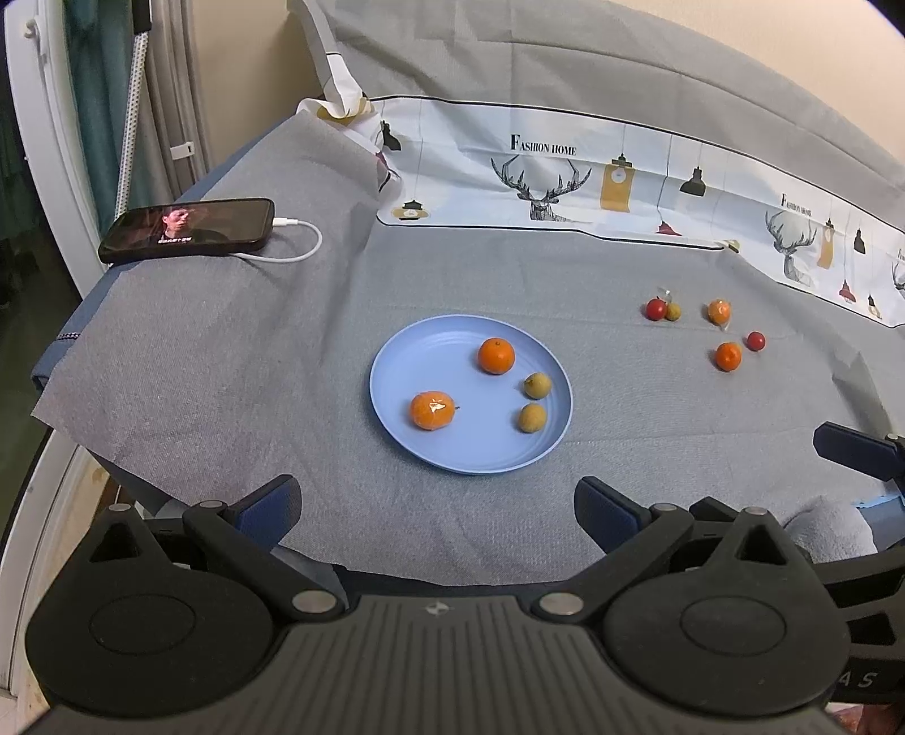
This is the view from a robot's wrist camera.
> Judging by the image, how wide do you think the blue plate near (435, 353) is? Measure in inches. Leave out the unit.
7.8
> Out of the black phone near (221, 225) and the blue plate near (435, 353), which one is the farther away?
blue plate
> Tell me how far into the scene the small yellow fruit near (538, 384) sits, measured from the camera. Measure in inches. Leave out the unit.
16.3
